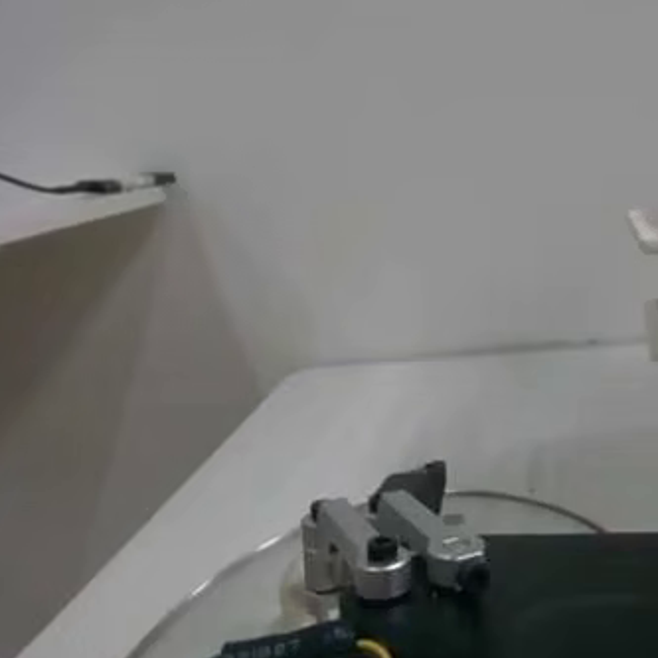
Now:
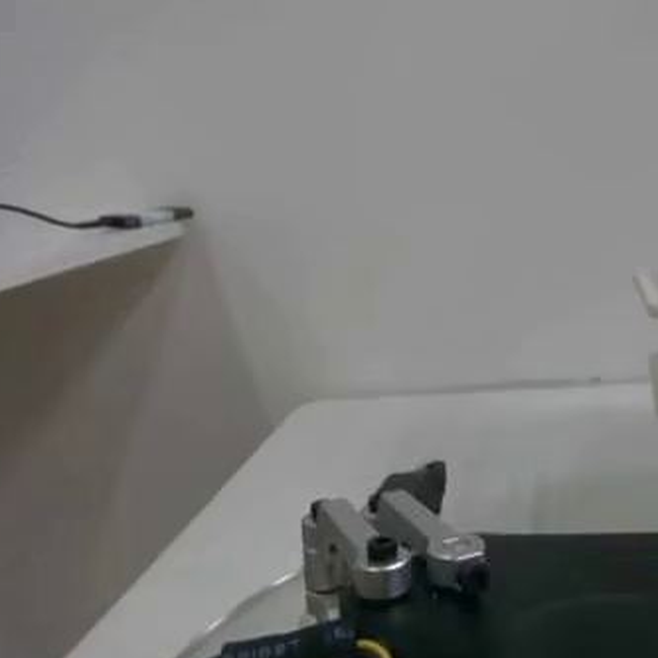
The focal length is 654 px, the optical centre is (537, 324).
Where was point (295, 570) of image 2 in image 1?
[279, 535]
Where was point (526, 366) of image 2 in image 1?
[521, 329]
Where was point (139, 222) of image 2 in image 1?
[118, 187]
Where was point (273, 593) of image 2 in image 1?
[257, 560]
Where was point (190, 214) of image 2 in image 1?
[172, 179]
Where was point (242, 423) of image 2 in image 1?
[233, 394]
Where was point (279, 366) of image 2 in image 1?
[269, 335]
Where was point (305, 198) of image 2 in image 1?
[289, 160]
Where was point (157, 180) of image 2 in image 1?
[136, 145]
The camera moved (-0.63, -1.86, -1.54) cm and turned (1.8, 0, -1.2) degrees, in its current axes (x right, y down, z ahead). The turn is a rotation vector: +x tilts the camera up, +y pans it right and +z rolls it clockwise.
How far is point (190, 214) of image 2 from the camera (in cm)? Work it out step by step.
Match in image 1: (172, 179)
Lens distortion: small
Without the rotation = (172, 179) rotated by (-1.8, 0, 1.2) degrees = (177, 193)
Parallax in y = 193 - 214 = -21 px
Pixels from centre = 193 - 324 = -131 px
Depth = (focal length * move down - pixels from centre * move ahead) / parallax = (654 * (-1.86) - (-131) * (-1.54)) / (-21) = (-1216.44 - 201.74) / (-21) = -1418.18 / (-21) = 67.5 cm
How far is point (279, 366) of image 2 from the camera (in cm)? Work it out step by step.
Match in image 1: (269, 335)
Lens distortion: small
Without the rotation = (269, 335) rotated by (-1.8, 0, 1.2) degrees = (268, 350)
Parallax in y = 350 - 366 = -16 px
Pixels from centre = 350 - 324 = 26 px
Depth = (focal length * move down - pixels from centre * move ahead) / parallax = (654 * (-1.86) - 26 * (-1.54)) / (-16) = (-1216.44 - (-40.04)) / (-16) = -1176.4 / (-16) = 73.5 cm
